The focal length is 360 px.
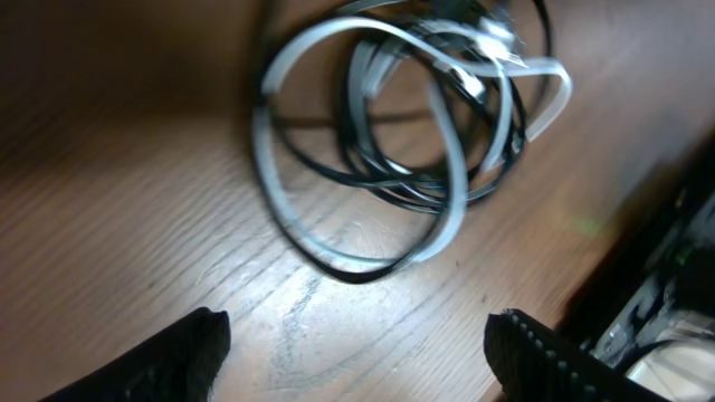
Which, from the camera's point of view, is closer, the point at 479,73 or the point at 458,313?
the point at 479,73

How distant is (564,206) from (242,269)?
0.227 metres

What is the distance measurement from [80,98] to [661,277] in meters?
0.390

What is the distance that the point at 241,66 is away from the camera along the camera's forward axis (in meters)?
0.156

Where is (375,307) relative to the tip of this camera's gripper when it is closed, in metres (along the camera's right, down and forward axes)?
(0.010, 0.029, 0.118)

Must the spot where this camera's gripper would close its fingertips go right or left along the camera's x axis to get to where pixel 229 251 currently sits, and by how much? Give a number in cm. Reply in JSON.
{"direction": "left", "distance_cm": 6.1}

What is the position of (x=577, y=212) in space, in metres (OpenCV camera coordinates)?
(0.163, 0.008, 0.273)

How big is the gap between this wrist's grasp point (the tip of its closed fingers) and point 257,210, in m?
0.095

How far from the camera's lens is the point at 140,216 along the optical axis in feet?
0.498

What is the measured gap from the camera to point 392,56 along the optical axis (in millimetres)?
183

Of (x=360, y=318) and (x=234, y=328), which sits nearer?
(x=234, y=328)

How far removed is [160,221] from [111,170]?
0.028 m

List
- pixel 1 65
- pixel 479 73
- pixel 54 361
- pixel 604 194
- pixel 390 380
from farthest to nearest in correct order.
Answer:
pixel 604 194 > pixel 390 380 > pixel 479 73 > pixel 54 361 > pixel 1 65

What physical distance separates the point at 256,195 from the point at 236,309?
58 millimetres

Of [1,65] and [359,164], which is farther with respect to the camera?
[359,164]

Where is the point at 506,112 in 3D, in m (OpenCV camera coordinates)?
(0.086, -0.053, 0.214)

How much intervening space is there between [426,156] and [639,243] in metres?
0.232

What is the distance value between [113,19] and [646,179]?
37.4 centimetres

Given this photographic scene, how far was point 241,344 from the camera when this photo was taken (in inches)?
7.20

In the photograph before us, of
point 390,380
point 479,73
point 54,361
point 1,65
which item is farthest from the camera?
point 390,380

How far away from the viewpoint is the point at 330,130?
17.8cm

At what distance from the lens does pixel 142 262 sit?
15.6 centimetres

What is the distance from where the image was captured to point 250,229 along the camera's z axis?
173mm

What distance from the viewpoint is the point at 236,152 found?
162 mm

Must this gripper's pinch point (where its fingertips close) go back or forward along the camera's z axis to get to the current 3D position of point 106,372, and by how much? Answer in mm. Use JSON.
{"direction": "back", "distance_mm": 32}

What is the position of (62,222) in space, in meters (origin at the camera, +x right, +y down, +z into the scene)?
(-0.117, 0.008, 0.141)

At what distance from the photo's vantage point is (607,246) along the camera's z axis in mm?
298
